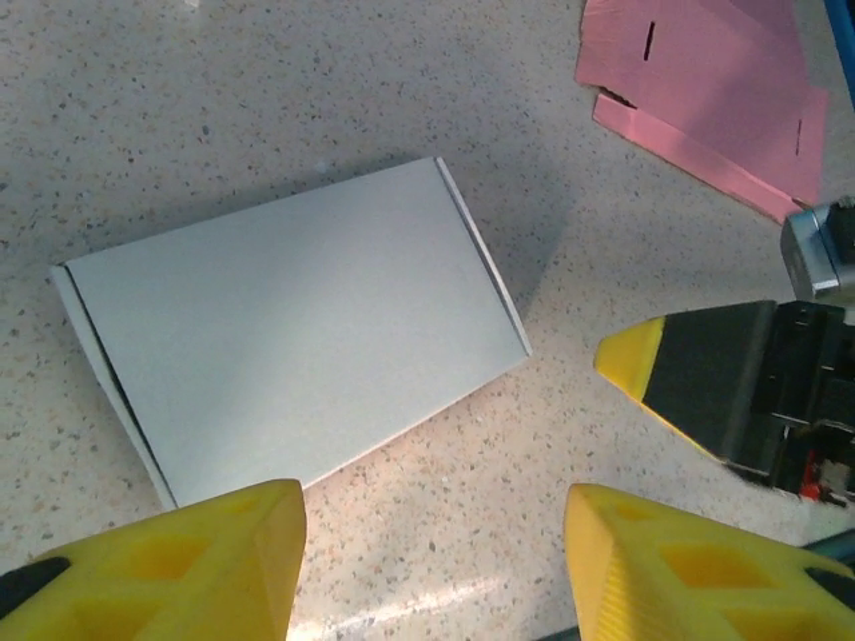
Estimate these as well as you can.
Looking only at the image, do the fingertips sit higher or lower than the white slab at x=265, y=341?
In the image, the fingertips appear lower than the white slab at x=265, y=341.
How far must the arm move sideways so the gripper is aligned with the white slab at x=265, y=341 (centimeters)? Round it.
8 cm to the left, roughly.
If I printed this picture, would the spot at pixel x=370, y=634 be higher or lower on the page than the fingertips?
The spot at pixel x=370, y=634 is lower in the picture.
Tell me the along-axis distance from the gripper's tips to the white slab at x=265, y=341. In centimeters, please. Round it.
About 14 cm along the axis.
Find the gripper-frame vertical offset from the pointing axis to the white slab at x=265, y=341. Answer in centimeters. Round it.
Go 5 cm down.
